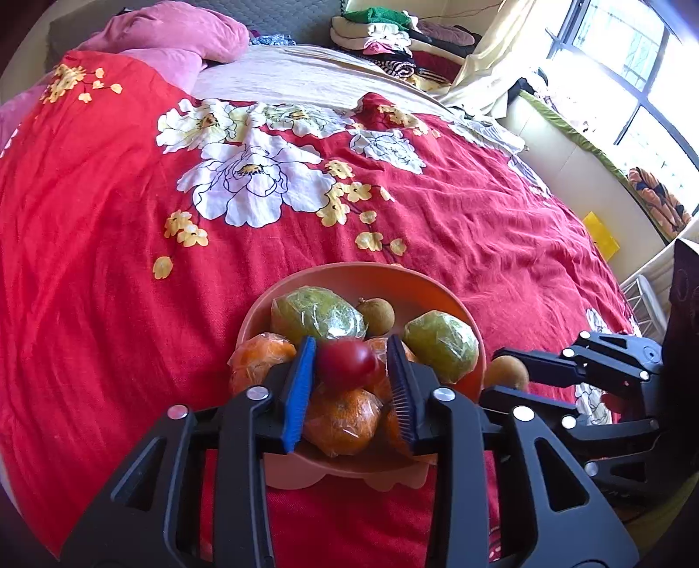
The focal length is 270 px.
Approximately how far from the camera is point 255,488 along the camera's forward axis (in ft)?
0.144

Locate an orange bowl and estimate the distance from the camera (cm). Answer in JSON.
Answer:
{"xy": [363, 275], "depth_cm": 18.6}

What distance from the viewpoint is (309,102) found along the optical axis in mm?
432

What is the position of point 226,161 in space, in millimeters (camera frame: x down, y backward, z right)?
(-123, -239, -127)

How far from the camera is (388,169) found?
27.4cm

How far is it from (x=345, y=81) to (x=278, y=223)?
2.148ft

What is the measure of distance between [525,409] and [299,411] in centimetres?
7.6

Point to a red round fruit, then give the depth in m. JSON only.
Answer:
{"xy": [347, 361], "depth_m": 0.118}

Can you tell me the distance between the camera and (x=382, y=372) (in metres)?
0.132

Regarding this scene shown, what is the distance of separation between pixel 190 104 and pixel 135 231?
10.16 inches

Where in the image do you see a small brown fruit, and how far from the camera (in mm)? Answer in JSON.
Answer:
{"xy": [376, 311], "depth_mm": 168}

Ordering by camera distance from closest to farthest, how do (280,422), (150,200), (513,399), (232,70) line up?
(280,422), (513,399), (150,200), (232,70)

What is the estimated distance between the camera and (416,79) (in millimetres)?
1241

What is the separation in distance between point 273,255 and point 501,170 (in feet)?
1.461

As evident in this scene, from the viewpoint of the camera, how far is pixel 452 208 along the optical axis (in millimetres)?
276

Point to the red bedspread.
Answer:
[109, 262]

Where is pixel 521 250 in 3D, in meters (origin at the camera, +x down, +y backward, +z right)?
(-0.032, -0.255, 0.192)

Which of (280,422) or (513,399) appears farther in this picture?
(513,399)

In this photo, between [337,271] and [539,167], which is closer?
[337,271]

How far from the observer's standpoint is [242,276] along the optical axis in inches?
6.67

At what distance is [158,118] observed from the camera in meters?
0.226
